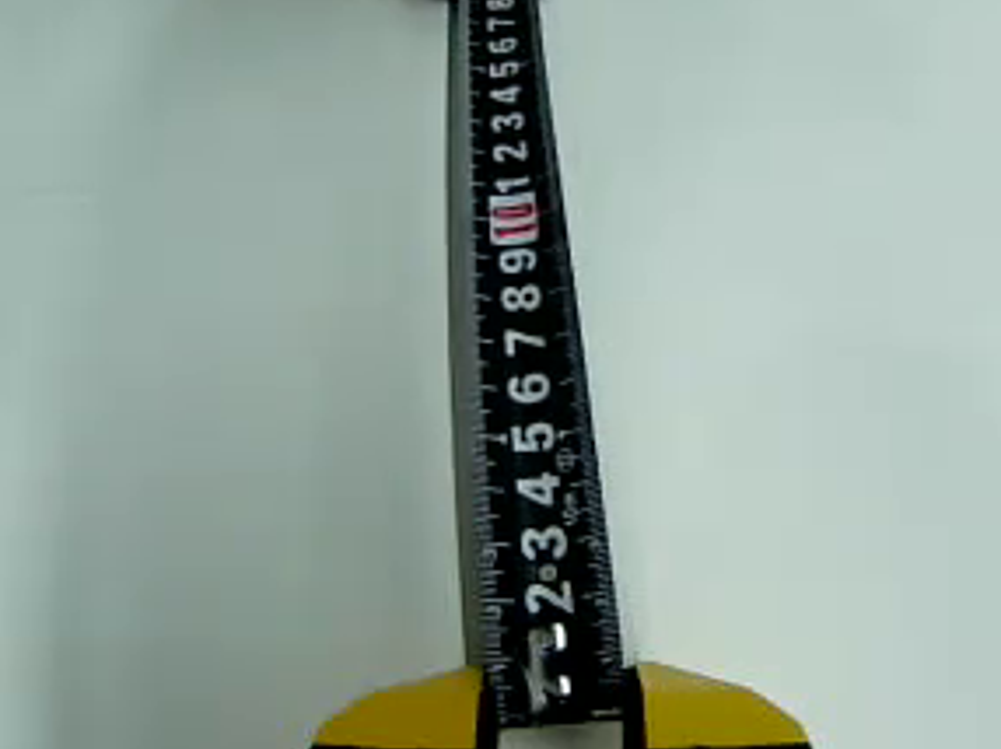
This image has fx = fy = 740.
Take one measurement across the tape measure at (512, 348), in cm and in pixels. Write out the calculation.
True size ~ 2.4 cm
Endpoints: (459, 355), (577, 340)
Size in the image = sqrt((577 - 459)**2 + (355 - 340)**2) = 119 px
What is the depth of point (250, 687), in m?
0.12
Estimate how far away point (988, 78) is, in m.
0.22
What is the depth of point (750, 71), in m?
0.21
